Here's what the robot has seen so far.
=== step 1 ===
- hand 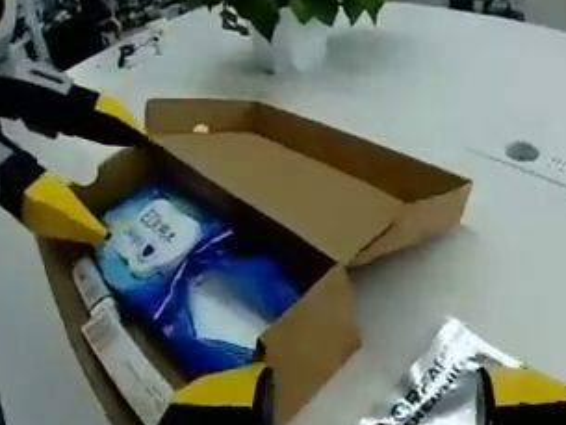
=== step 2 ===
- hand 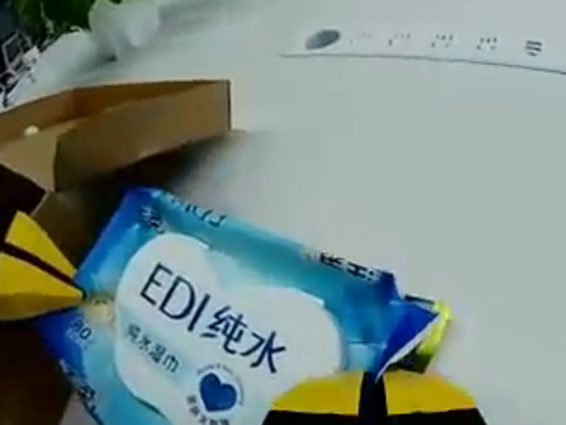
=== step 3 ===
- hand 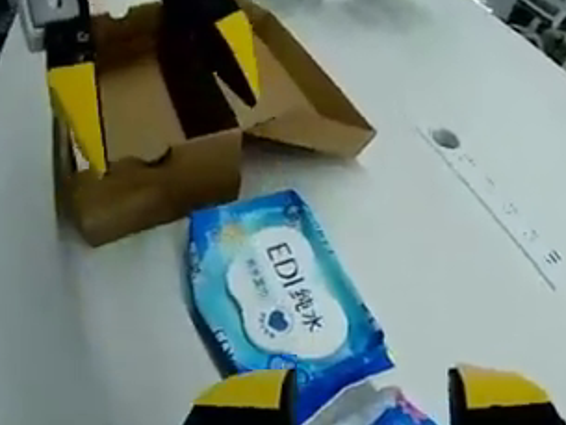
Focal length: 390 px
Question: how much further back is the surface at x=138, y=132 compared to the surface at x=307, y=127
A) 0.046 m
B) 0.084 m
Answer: B) 0.084 m

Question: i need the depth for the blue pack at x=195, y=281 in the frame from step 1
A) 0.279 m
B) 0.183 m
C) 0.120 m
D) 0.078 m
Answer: A) 0.279 m

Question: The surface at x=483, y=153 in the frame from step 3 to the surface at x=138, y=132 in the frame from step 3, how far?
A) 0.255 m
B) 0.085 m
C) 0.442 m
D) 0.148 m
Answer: C) 0.442 m

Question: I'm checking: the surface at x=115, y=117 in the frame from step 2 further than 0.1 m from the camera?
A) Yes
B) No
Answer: A) Yes

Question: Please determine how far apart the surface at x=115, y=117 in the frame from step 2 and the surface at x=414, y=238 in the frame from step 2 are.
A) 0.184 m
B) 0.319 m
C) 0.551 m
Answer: A) 0.184 m

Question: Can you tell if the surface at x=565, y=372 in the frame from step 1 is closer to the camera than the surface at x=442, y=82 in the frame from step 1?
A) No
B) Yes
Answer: B) Yes

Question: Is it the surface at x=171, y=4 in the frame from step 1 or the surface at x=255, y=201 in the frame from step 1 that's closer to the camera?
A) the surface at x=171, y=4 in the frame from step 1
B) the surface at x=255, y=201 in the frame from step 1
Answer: B) the surface at x=255, y=201 in the frame from step 1

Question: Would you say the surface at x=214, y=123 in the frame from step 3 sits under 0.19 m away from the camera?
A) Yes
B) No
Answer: B) No

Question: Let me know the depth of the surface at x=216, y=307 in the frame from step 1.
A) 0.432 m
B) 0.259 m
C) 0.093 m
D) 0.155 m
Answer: B) 0.259 m

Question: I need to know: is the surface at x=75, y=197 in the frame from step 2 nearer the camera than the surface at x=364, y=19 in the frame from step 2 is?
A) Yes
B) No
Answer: A) Yes

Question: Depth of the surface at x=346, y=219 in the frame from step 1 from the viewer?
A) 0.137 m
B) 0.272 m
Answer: B) 0.272 m

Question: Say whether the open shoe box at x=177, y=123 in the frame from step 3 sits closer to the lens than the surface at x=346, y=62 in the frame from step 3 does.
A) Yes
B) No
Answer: A) Yes

